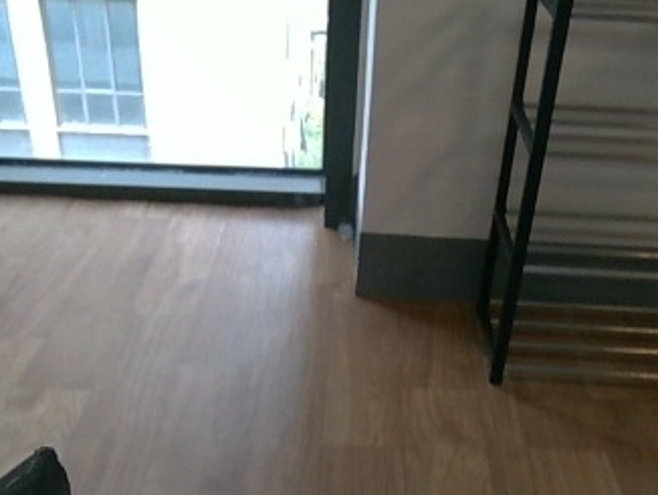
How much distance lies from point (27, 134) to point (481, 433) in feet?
3.933

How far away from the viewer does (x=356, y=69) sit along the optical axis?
1.322m

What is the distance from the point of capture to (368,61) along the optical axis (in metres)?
1.112

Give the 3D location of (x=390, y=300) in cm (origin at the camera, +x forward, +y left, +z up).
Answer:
(119.3, -9.1, -7.9)

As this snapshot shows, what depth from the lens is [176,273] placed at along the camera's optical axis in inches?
49.82

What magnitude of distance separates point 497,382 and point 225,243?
1.821 feet

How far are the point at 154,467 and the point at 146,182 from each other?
0.776 m

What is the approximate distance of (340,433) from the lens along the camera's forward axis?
3.019 feet

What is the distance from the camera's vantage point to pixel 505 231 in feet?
3.527

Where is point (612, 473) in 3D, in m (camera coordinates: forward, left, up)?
(0.863, -0.309, -0.246)

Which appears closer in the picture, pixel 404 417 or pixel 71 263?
pixel 404 417

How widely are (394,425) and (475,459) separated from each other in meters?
0.104

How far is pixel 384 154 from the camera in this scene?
111.5 cm

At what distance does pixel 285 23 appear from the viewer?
156.0 centimetres

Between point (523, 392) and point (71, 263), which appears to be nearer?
point (523, 392)

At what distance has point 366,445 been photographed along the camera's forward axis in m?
0.902

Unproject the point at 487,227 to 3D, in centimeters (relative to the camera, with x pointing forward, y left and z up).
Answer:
(114.3, -22.2, 2.7)

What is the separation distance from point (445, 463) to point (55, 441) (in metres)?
0.443

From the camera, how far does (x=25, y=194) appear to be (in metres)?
1.553

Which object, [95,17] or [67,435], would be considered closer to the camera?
[67,435]
